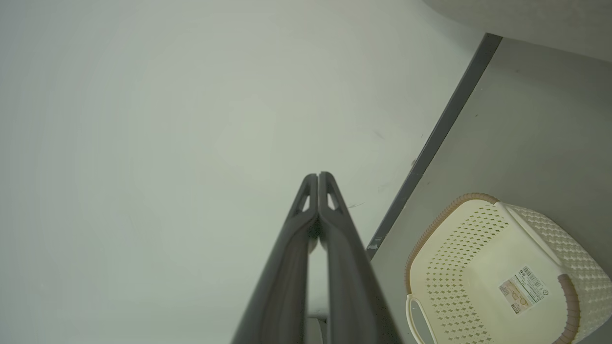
the spot at pixel column 370, row 78 depth from viewpoint: 51.5 cm
the spot at pixel column 454, row 297 observed depth: 49.8 cm
the spot at pixel column 434, row 236 depth (from camera): 46.3 cm
viewer distance to the spot at pixel column 95, row 136: 47.8 cm
the spot at pixel column 452, row 76 camera range: 53.9 cm
depth of the spot at pixel column 495, row 325: 44.7 cm
camera-to-spot at pixel column 494, row 289 distance: 46.3 cm
